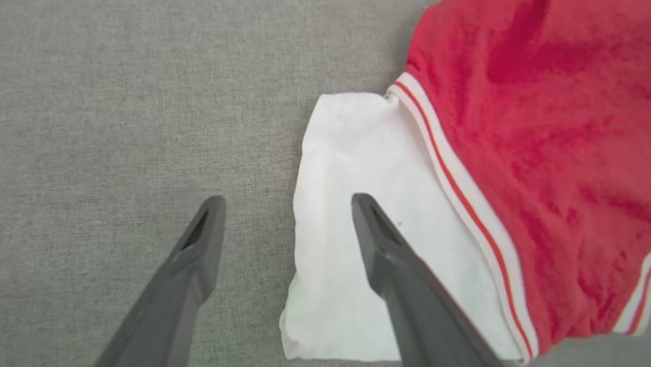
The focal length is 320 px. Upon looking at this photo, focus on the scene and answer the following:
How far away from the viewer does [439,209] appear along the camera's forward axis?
0.591ft

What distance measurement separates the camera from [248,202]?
0.160 meters

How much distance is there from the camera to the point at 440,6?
192 millimetres

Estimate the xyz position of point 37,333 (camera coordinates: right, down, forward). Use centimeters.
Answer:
(-12.6, 6.7, 12.8)

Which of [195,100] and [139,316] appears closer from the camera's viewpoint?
[139,316]

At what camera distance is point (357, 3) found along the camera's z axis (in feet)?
0.694

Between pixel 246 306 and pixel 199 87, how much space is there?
11.8 centimetres

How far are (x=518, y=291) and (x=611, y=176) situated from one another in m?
0.096

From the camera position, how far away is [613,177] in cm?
20.0

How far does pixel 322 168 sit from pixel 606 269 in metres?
0.165

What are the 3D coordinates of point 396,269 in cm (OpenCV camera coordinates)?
(1.6, 1.9, 7.7)

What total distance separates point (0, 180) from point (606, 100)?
0.350m

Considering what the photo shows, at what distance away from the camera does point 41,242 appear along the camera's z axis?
13.4 centimetres

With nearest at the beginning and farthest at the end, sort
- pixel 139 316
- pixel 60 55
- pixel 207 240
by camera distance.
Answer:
pixel 139 316, pixel 207 240, pixel 60 55

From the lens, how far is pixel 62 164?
0.143 meters

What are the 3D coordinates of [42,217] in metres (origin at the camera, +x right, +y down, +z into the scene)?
(-0.133, 0.017, 0.136)

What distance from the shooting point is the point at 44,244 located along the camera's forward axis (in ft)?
0.439

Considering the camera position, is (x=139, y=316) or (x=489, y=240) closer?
(x=139, y=316)

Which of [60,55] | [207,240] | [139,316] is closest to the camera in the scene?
[139,316]

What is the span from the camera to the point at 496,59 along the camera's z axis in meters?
0.193

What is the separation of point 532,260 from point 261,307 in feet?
0.462

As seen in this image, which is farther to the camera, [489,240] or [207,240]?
[489,240]

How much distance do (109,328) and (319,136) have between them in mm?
134
